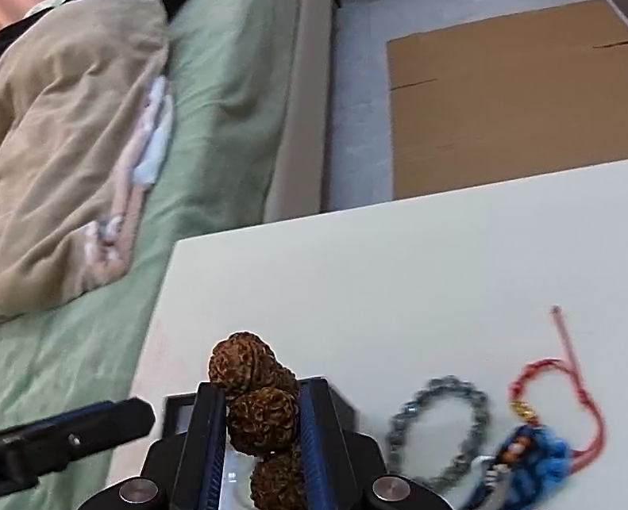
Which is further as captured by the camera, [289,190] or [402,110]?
[402,110]

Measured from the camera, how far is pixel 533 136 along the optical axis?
917mm

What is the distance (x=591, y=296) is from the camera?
26.4 cm

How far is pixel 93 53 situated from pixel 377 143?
0.659 metres

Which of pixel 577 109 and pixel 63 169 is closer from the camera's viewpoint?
pixel 63 169

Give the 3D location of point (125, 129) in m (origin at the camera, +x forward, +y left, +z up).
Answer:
(0.591, 0.243, 0.166)

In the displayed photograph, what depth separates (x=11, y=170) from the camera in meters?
0.589

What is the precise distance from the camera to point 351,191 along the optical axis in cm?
104.5

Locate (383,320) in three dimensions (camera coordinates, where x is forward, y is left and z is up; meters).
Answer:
(0.319, -0.046, -0.043)

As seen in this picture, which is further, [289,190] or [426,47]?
[426,47]

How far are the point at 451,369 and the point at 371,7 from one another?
58.60 inches

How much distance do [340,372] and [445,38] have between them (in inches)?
46.60

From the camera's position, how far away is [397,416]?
27.2 cm

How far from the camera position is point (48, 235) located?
48.0cm

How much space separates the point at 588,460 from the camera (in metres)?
0.214

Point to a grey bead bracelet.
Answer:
(442, 437)

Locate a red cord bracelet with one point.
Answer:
(569, 401)

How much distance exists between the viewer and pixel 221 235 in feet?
1.414
